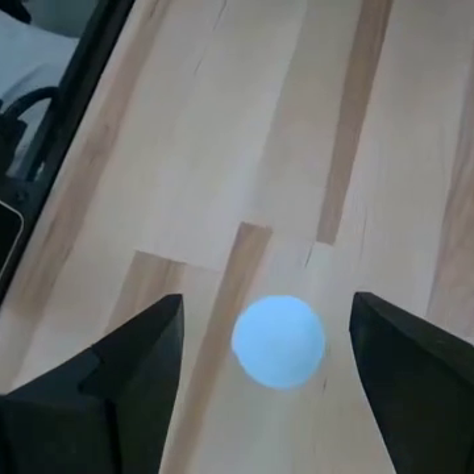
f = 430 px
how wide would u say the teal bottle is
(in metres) Just about 0.026 m.
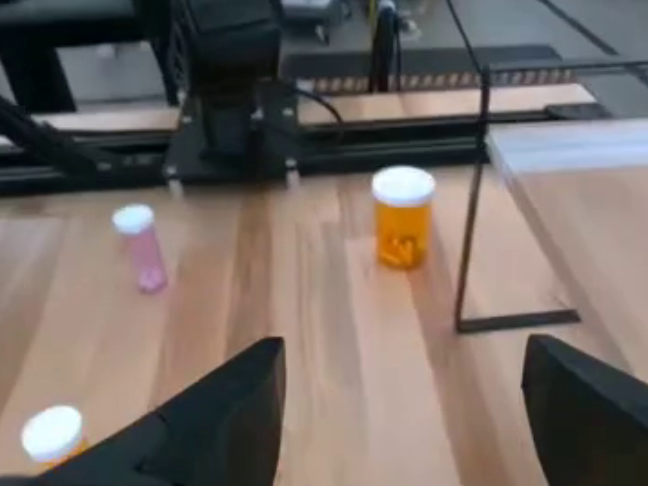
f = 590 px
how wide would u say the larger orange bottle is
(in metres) Just about 0.040 m.
